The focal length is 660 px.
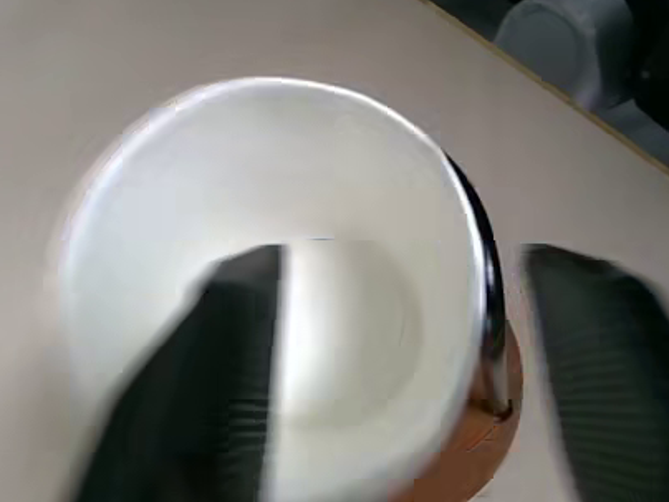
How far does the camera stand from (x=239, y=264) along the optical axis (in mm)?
90

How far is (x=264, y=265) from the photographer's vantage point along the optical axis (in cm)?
9.1

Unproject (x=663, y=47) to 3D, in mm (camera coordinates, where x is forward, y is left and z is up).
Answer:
(405, -209, 130)

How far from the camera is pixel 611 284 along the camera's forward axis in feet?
0.267

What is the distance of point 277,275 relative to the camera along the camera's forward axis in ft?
0.304

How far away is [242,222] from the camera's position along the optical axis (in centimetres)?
14.8

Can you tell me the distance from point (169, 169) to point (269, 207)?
2.5 cm

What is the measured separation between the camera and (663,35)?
0.405m

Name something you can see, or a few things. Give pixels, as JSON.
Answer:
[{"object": "top cup", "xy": [303, 347]}]

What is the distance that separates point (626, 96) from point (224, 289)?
449 millimetres

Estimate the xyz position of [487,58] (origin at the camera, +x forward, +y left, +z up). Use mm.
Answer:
(290, -69, 87)

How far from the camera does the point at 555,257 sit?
0.322 ft

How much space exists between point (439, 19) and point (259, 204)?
0.196 metres

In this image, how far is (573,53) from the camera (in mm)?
449
